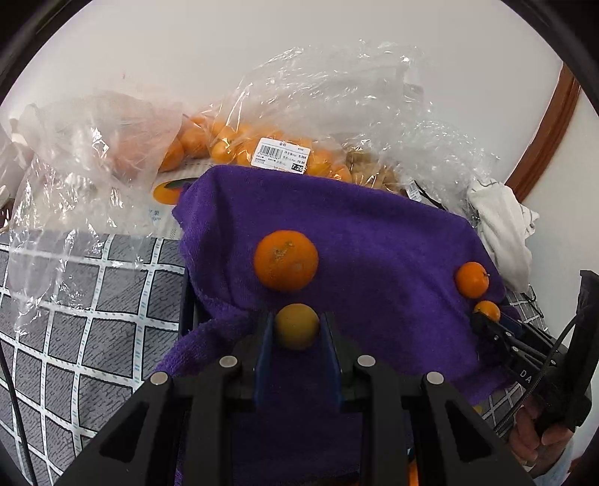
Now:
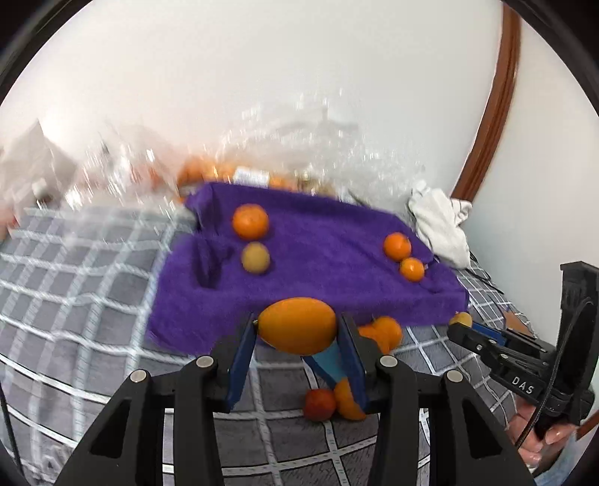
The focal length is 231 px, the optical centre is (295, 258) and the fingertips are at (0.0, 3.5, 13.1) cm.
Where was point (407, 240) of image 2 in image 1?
[484, 275]
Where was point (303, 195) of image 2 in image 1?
[362, 190]
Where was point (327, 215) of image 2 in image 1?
[390, 220]
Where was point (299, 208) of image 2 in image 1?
[354, 209]
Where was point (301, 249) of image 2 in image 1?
[361, 298]
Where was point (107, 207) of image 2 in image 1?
[63, 231]
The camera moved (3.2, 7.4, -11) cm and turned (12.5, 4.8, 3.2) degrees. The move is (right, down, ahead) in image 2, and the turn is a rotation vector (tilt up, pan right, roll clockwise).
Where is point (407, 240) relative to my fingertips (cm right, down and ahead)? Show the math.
Same point in image 1: (484, 275)
Lens distortion: significant, but it mostly cancels in the depth
Without the rotation = (484, 275) rotated by (-12.5, -4.8, -3.2) degrees = (461, 315)
Shift in y = 315 - 240 = 75 px
Pixels from centre = 315 - 258 = 57 px
Depth = (focal length × move down - pixels from centre × move ahead) / shift = (231 × 7.4 - 57 × (-11)) / 75 = (1709.4 - (-627)) / 75 = 2336.4 / 75 = 31.2 cm
Right of the camera ≈ 16.6 cm
Down from the camera ≈ -2.6 cm
Offset = (right, down, depth) - fingertips = (16.6, -2.6, 31.2) - (0.0, 3.5, 13.1) = (16.6, -6.1, 18.1) cm
Between the fingers? no
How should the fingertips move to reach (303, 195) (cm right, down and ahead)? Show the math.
Same point in image 1: (362, 190)
Lens distortion: small
Without the rotation = (362, 190) rotated by (-12.5, -4.8, -3.2) degrees = (337, 240)
Shift in y = 240 - 195 = 45 px
Pixels from centre = 240 - 258 = -18 px
Depth = (focal length × move down - pixels from centre × move ahead) / shift = (231 × 7.4 - (-18) × (-11)) / 45 = (1709.4 - 198) / 45 = 1511.4 / 45 = 33.6 cm
Right of the camera ≈ 1.3 cm
Down from the camera ≈ -9.5 cm
Offset = (right, down, depth) - fingertips = (1.3, -9.5, 33.6) - (0.0, 3.5, 13.1) = (1.3, -13.0, 20.5) cm
Between the fingers? no
